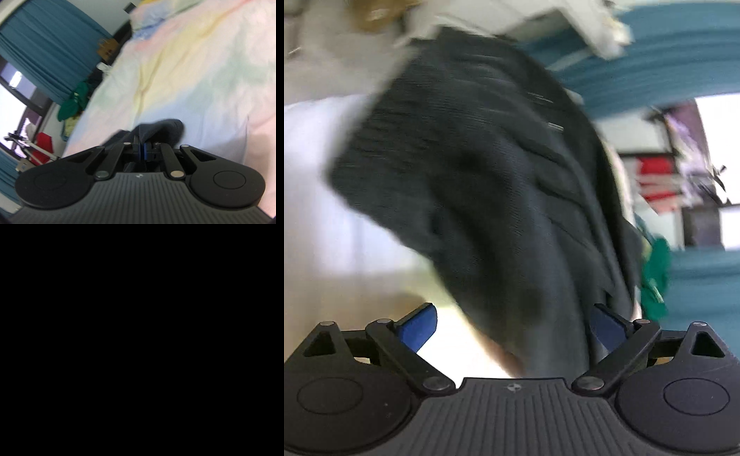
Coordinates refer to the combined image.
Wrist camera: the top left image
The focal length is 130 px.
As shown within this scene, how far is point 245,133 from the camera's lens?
0.11 meters

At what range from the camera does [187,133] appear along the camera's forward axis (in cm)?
17.7

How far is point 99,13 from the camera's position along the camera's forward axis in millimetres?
1364

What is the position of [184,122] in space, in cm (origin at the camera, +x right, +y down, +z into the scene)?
(6.8, 1.9, 19.2)

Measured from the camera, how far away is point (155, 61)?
378 millimetres

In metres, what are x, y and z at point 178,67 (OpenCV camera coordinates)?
(0.090, -0.101, 0.283)

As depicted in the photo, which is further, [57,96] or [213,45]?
[57,96]

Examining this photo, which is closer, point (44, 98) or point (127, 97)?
point (127, 97)

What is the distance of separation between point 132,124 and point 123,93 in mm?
156

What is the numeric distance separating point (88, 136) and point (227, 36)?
1.642 feet

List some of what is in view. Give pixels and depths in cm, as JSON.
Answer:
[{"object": "pastel bedsheet", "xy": [198, 72], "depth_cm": 22.9}]

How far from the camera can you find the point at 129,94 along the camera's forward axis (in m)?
0.37

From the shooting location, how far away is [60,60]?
4.374 feet

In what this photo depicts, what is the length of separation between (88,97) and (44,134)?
0.68 metres

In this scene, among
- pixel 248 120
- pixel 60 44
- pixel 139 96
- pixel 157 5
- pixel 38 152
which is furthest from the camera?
pixel 60 44

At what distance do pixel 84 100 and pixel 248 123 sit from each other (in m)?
1.31

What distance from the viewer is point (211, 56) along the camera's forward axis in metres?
0.22

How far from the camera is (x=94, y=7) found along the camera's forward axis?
1.27 metres
